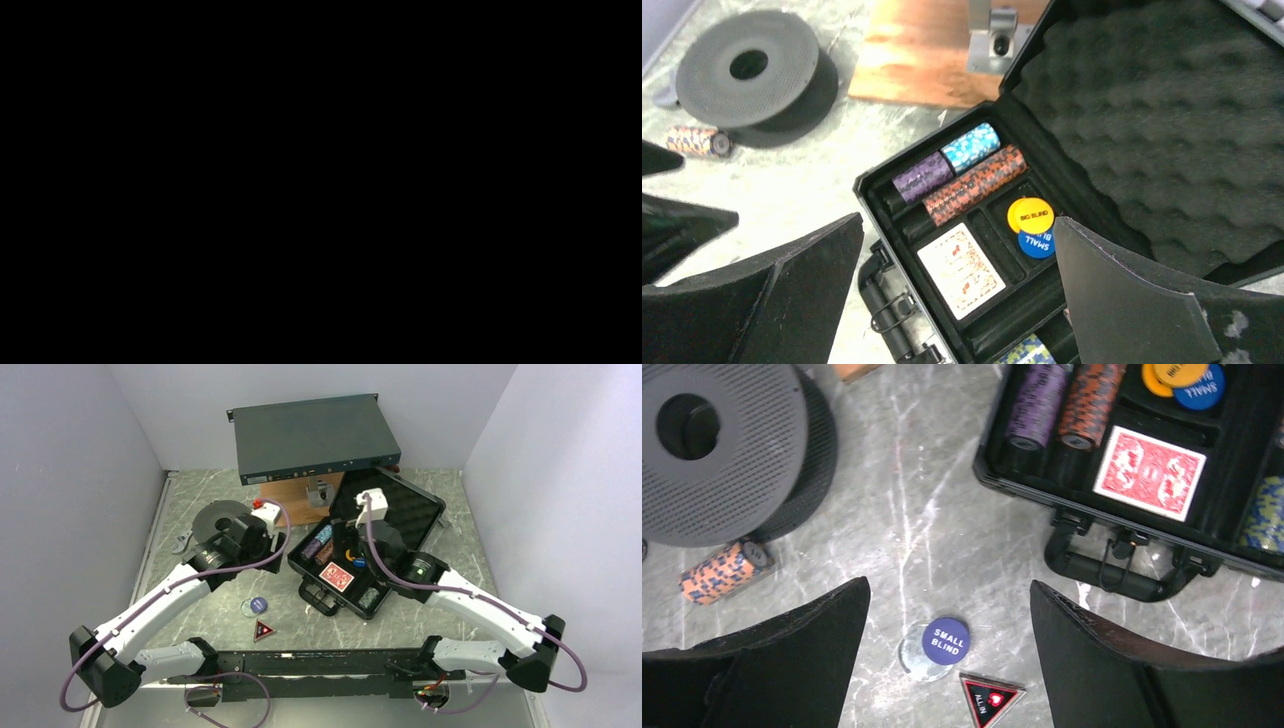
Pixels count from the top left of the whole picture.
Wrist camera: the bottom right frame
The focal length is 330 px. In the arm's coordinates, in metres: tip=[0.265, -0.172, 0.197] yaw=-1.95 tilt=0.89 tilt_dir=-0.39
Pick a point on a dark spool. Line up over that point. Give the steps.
Dark spool: pixel (718, 447)
Going straight down, the gripper lands at: (953, 565)
Offset right in the picture ≈ -0.196 m
Offset up in the picture ≈ 0.097 m
Picture right, in the arm's axes = (cos(yaw), sin(yaw)) = (cos(-1.95), sin(-1.95)) = (-0.370, -0.929)
Picture up, in the arm's axes = (-sin(yaw), cos(yaw)) = (0.929, -0.370)
Move = offset right × picture right + offset up × picture up = -0.196 × (-0.370, -0.929) + 0.097 × (0.929, -0.370) = (0.163, 0.146) m
Goal = tip + move = (0.265, -0.172) + (0.163, 0.146) = (0.428, -0.026) m
Distance to move = √(0.163² + 0.146²) = 0.219 m
Lined up already (within 0.02 m)? 0.219 ≥ 0.02, so no
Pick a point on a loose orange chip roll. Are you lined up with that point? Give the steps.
Loose orange chip roll: pixel (721, 572)
Going straight down, the gripper lands at: (953, 565)
Offset right in the picture ≈ -0.213 m
Offset up in the picture ≈ -0.008 m
Picture right, in the arm's axes = (cos(yaw), sin(yaw)) = (cos(-1.95), sin(-1.95)) = (-0.370, -0.929)
Picture up, in the arm's axes = (-sin(yaw), cos(yaw)) = (0.929, -0.370)
Move = offset right × picture right + offset up × picture up = -0.213 × (-0.370, -0.929) + (-0.008) × (0.929, -0.370) = (0.071, 0.201) m
Goal = tip + move = (0.265, -0.172) + (0.071, 0.201) = (0.336, 0.029) m
Distance to move = √(0.071² + 0.201²) = 0.213 m
Lined up (within 0.02 m)? 0.213 ≥ 0.02, so no
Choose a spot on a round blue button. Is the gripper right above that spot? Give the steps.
Round blue button: pixel (946, 639)
Going straight down, the gripper lands at: (953, 565)
Offset right in the picture ≈ -0.007 m
Offset up in the picture ≈ -0.074 m
Picture right, in the arm's axes = (cos(yaw), sin(yaw)) = (cos(-1.95), sin(-1.95)) = (-0.370, -0.929)
Picture up, in the arm's axes = (-sin(yaw), cos(yaw)) = (0.929, -0.370)
Move = offset right × picture right + offset up × picture up = -0.007 × (-0.370, -0.929) + (-0.074) × (0.929, -0.370) = (-0.066, 0.034) m
Goal = tip + move = (0.265, -0.172) + (-0.066, 0.034) = (0.199, -0.138) m
Distance to move = √((-0.066)² + 0.034²) = 0.074 m
Lined up (within 0.02 m)? 0.074 ≥ 0.02, so no
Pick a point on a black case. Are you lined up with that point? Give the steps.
Black case: pixel (1021, 489)
Going straight down, the gripper lands at: (953, 565)
Offset right in the picture ≈ 0.057 m
Offset up in the picture ≈ 0.069 m
Picture right, in the arm's axes = (cos(yaw), sin(yaw)) = (cos(-1.95), sin(-1.95)) = (-0.370, -0.929)
Picture up, in the arm's axes = (-sin(yaw), cos(yaw)) = (0.929, -0.370)
Move = offset right × picture right + offset up × picture up = 0.057 × (-0.370, -0.929) + 0.069 × (0.929, -0.370) = (0.043, -0.078) m
Goal = tip + move = (0.265, -0.172) + (0.043, -0.078) = (0.308, -0.250) m
Distance to move = √(0.043² + (-0.078)²) = 0.089 m
Lined up (within 0.02 m)? 0.089 ≥ 0.02, so no
